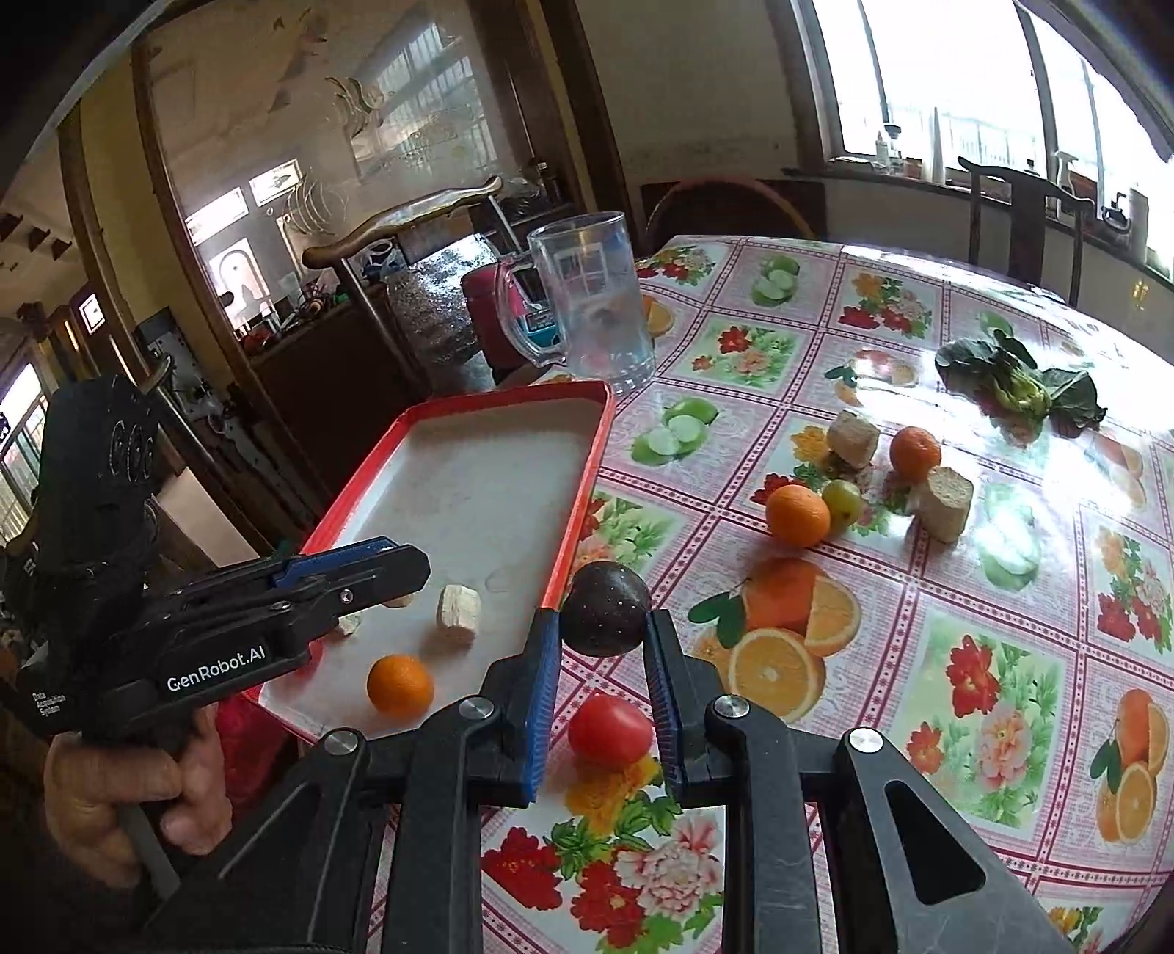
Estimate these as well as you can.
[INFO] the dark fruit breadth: 0.023m
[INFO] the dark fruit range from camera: 0.118m
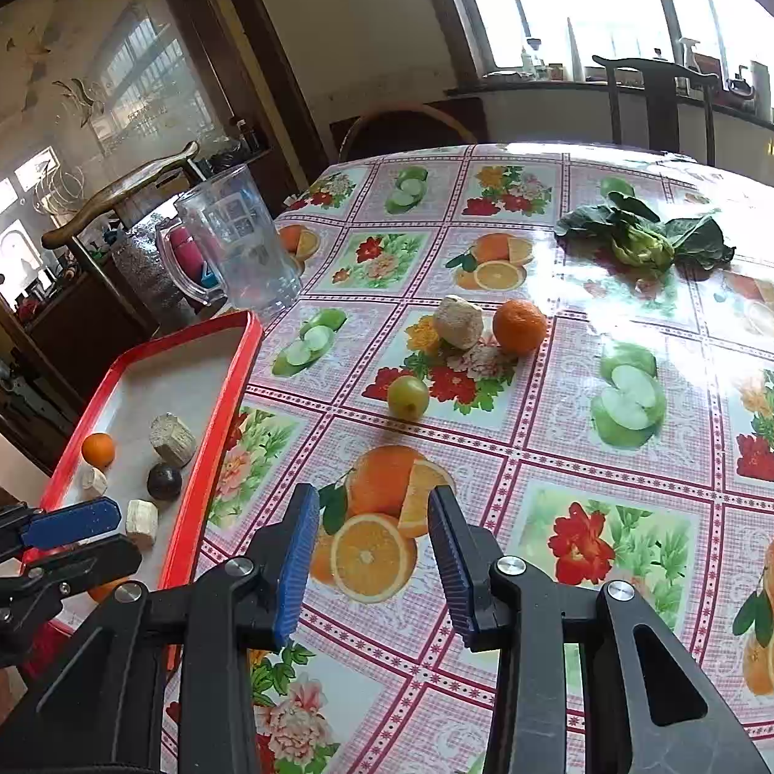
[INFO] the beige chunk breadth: 0.036m
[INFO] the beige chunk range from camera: 0.244m
